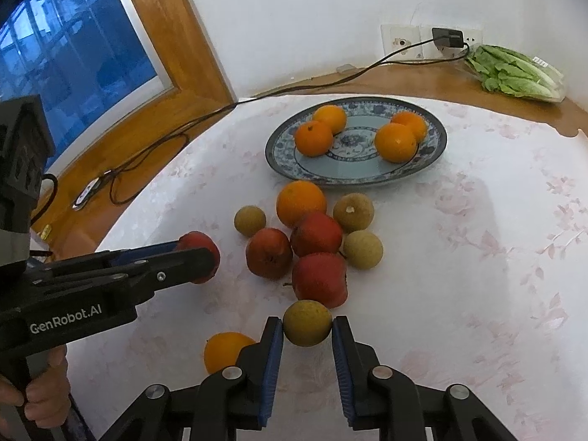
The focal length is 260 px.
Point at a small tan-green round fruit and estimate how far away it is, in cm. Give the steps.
Position in the image: (307, 323)
Endpoints: (307, 300), (307, 346)
Span in pixels = 346 - 300 = 46 px
Physical span ~ 2.2 cm
Distance from the camera = focal length * physical span / span in pixels = 260 * 2.2 / 46 = 12.4 cm
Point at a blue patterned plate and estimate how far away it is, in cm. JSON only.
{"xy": [356, 174], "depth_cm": 20.4}
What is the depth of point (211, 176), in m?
0.27
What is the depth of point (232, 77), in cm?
40.7
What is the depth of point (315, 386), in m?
0.13
